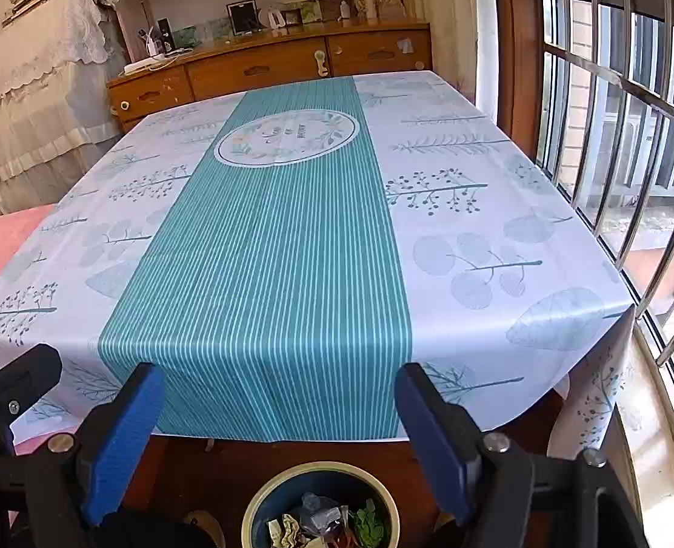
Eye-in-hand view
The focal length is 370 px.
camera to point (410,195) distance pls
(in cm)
Around 32.3 cm.
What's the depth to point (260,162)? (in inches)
Depth: 16.1 in.
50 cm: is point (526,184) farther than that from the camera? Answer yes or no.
no
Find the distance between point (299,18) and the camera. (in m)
About 1.278 m from the camera.
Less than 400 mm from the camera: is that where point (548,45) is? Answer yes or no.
no
